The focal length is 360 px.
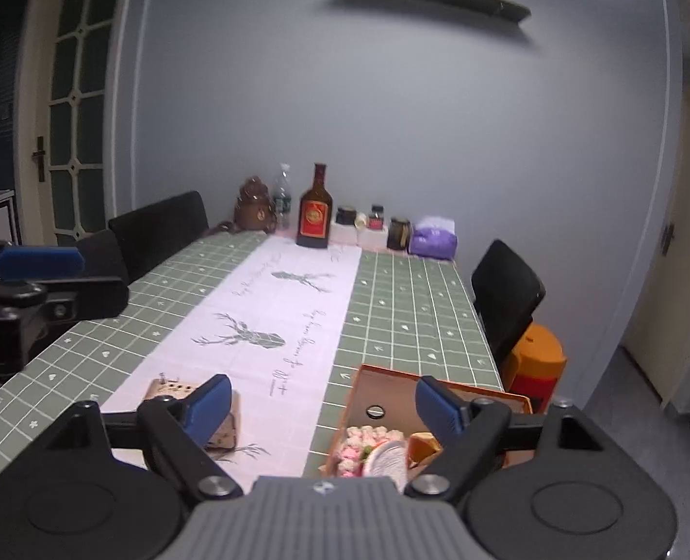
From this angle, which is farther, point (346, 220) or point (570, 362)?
point (570, 362)

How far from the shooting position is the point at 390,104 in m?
1.063

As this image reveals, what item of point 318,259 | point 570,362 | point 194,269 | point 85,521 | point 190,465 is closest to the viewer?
point 85,521

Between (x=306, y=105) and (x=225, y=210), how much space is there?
1.544 ft

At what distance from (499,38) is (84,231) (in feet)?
6.550

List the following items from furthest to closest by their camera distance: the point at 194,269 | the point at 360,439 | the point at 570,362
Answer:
the point at 570,362 → the point at 194,269 → the point at 360,439

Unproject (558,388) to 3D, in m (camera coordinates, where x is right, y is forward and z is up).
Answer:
(0.968, 1.389, -0.473)

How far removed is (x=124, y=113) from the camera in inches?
45.21

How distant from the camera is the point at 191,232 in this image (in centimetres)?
104.2

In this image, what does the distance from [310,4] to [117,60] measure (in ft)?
2.617

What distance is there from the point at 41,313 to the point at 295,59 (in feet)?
3.915

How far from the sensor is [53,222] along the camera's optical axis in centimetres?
151.2

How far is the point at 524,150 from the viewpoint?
1058 mm

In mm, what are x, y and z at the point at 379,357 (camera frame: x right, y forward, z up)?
(61, 629, -135)

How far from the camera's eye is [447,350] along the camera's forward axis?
0.670 metres

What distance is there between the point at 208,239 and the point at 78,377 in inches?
26.85

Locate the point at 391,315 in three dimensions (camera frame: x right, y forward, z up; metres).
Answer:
(0.100, 0.773, -0.076)

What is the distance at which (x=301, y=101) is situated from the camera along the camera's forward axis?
3.570 ft

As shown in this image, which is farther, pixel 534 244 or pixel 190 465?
pixel 534 244

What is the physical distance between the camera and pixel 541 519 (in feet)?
0.140

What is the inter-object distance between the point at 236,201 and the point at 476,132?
0.855 metres

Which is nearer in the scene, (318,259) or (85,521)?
(85,521)

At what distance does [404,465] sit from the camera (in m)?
0.287
